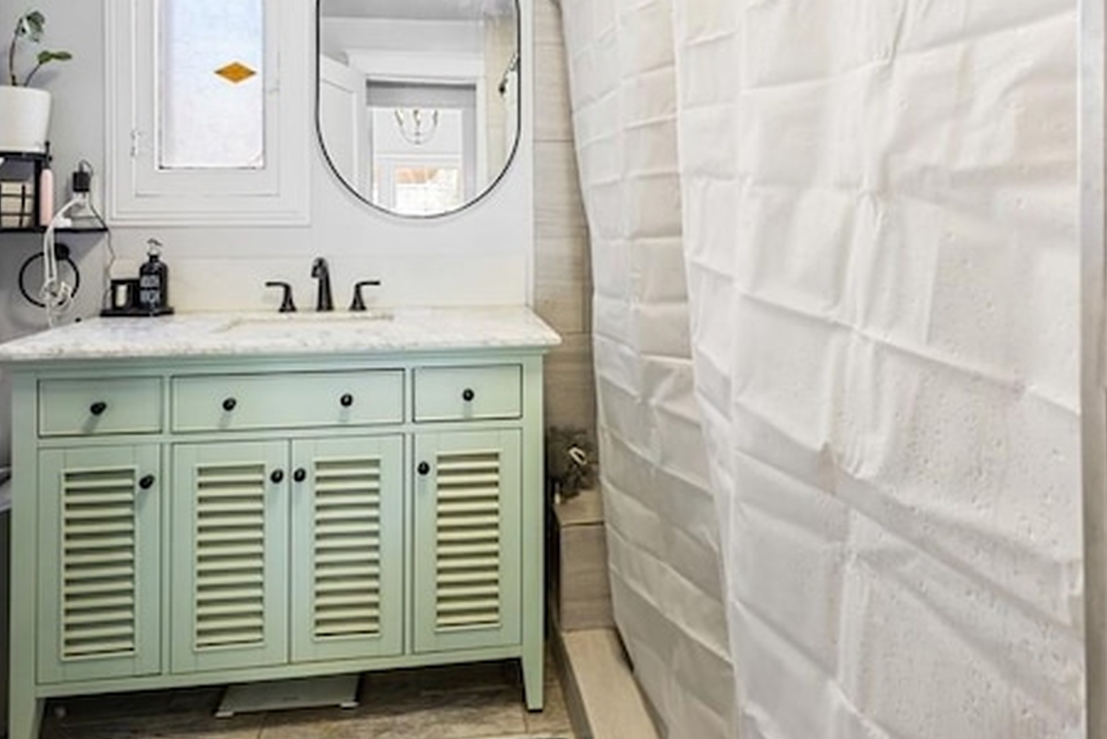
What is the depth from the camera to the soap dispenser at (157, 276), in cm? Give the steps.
Edge pixels: (150, 238), (156, 314)
Actual size across the line of sight ≈ 23.1 cm
Size in the image = √((156 − 150)² + (314 − 238)²) = 76 px
Focal length ≈ 770 px
Depth = focal length × actual size / size in the image = 770 × 23.1 / 76 = 234.0 cm
